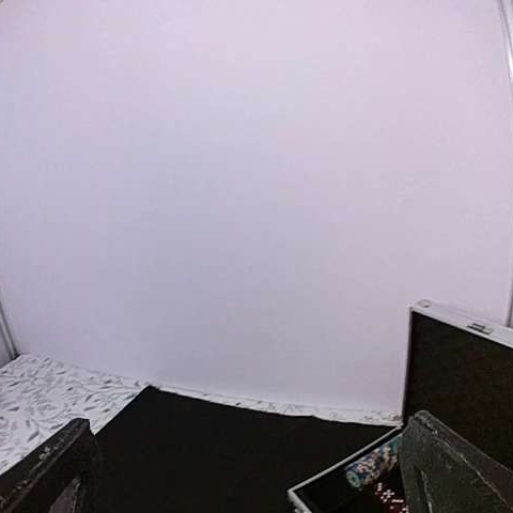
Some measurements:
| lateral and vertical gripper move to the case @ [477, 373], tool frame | 10.4 inches to the right, then 7.2 inches down. |
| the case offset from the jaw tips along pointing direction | 7.5 inches. |
